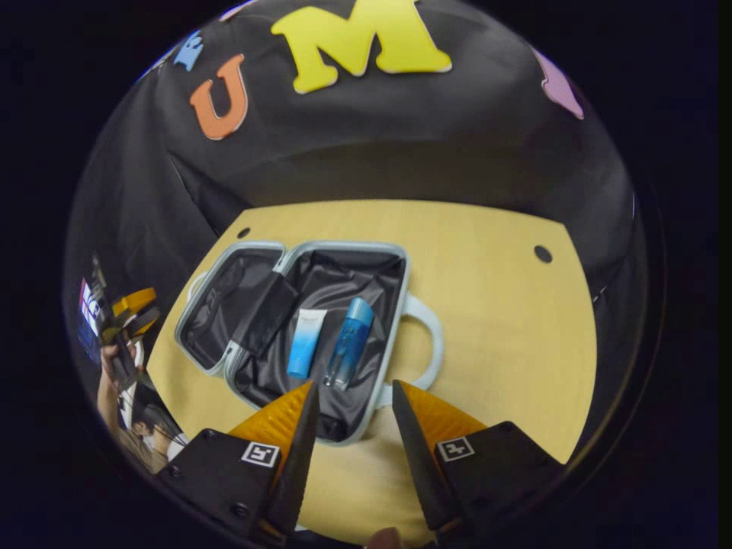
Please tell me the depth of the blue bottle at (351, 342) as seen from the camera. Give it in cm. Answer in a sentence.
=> The z-distance from the camera to the blue bottle at (351, 342) is 31 cm.
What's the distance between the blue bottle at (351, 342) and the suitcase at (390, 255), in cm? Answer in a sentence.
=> From the blue bottle at (351, 342) to the suitcase at (390, 255) it is 18 cm.
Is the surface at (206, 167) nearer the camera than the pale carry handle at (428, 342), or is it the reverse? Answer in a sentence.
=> Of the pale carry handle at (428, 342) and the surface at (206, 167), the one nearer the lens is the pale carry handle at (428, 342).
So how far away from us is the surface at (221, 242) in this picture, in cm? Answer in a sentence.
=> The distance from the camera to the surface at (221, 242) is 69 cm.
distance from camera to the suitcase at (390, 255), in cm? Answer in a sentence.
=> The z-distance from the camera to the suitcase at (390, 255) is 41 cm.
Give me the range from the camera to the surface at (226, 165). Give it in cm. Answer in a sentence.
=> From the viewpoint of this photo, the surface at (226, 165) is 57 cm away.
